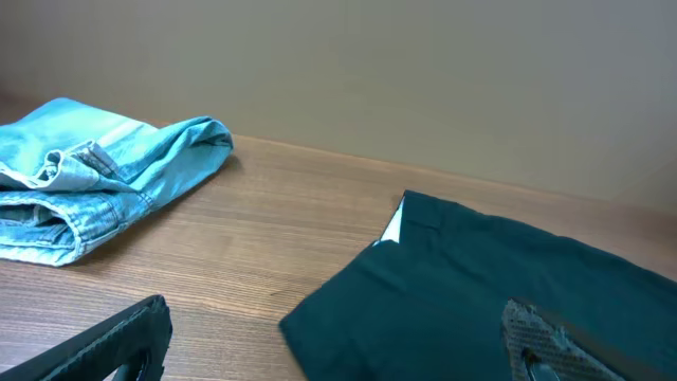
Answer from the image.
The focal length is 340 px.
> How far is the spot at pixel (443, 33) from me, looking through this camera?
0.522 m.
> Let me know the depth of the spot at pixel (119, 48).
0.542 m.
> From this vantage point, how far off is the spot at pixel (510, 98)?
0.573 m.
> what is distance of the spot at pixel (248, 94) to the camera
0.577 m.
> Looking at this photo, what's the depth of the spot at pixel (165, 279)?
0.306 m.
